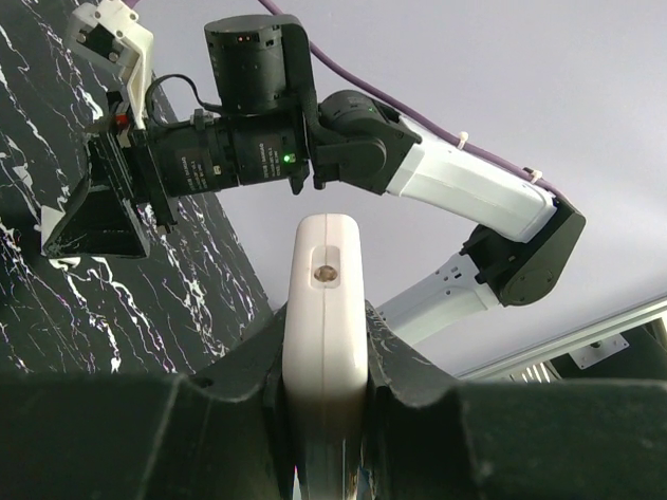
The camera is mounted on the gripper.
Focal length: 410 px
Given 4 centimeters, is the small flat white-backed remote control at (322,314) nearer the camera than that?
No

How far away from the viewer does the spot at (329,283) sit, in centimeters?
9.1 centimeters

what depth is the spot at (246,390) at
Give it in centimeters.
6.7 centimeters

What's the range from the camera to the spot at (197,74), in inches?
31.4 inches

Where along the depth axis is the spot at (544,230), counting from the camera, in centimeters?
40.8 centimeters

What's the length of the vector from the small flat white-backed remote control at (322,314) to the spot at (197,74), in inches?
33.0 inches

